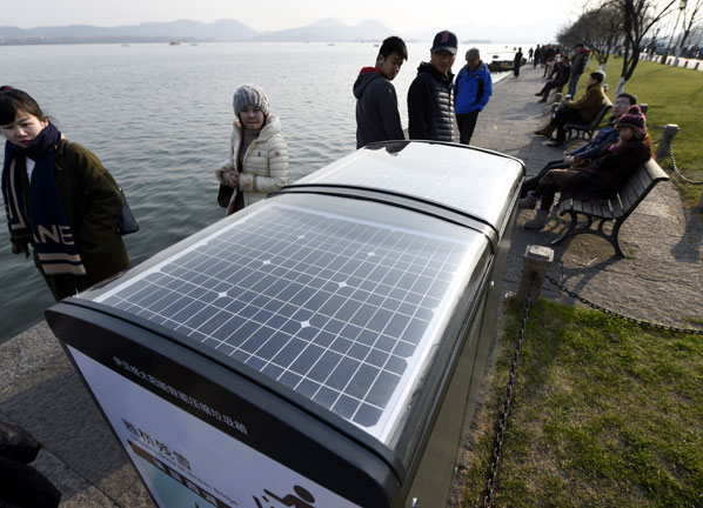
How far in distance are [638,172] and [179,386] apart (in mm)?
5568

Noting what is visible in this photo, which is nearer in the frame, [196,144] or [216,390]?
[216,390]

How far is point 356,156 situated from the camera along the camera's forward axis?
2.92 m

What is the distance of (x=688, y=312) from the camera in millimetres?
3967

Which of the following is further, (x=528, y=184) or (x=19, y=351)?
(x=528, y=184)

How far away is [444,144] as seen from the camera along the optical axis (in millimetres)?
3242

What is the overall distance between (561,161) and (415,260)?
598cm

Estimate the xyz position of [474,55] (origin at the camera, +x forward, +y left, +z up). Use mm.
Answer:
(7044, -2321, 3742)

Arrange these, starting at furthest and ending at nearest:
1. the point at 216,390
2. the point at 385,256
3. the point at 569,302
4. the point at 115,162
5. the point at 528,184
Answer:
the point at 115,162 > the point at 528,184 > the point at 569,302 > the point at 385,256 > the point at 216,390

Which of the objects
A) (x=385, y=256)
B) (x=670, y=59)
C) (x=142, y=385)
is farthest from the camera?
(x=670, y=59)

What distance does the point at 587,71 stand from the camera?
115ft

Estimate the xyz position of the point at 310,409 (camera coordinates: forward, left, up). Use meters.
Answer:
(0.93, 0.10, -0.39)

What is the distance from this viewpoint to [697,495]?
7.88 feet

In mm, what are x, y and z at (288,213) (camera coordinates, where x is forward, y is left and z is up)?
(1984, 334, 216)

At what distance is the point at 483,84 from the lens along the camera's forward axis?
6943 millimetres

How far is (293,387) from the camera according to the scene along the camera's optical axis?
100cm

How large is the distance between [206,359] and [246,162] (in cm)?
278

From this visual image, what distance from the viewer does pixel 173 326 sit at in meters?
1.22

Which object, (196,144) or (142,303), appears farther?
(196,144)

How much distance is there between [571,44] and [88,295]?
2884 inches

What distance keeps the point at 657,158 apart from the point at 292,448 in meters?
10.8

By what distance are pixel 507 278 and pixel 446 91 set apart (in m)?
2.41

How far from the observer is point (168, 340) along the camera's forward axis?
115 centimetres
